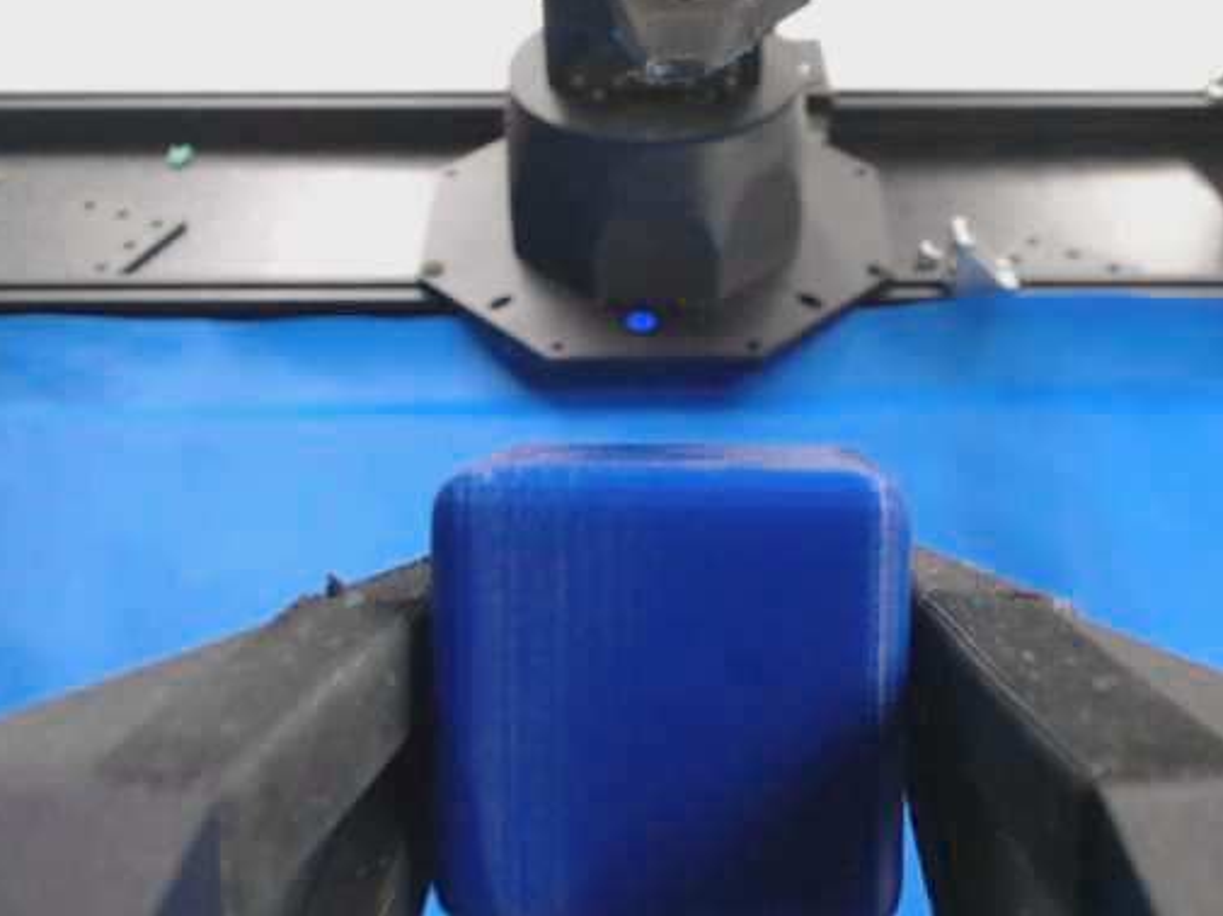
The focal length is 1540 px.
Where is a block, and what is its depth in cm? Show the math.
Pixel: (669, 689)
Endpoints: (433, 690), (902, 697)
Size in pixels = √((902 - 433)² + (697 - 690)²) = 469 px
Real size ≈ 4.2 cm
Distance from the camera = focal length · real size / size in pixels = 1540 · 4.2 / 469 = 13.8 cm
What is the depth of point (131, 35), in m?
0.859
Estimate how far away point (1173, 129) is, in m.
0.768
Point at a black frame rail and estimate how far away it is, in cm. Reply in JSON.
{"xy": [202, 127], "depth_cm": 76.9}
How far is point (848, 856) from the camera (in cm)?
13.6
